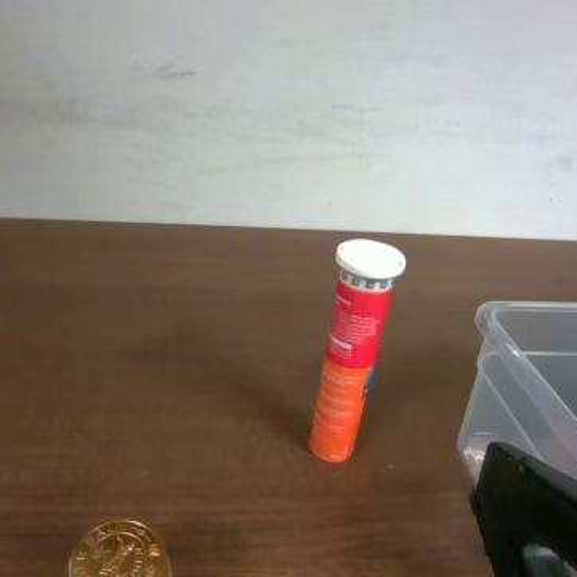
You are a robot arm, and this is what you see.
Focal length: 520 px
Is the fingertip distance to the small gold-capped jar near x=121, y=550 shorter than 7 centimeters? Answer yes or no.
no
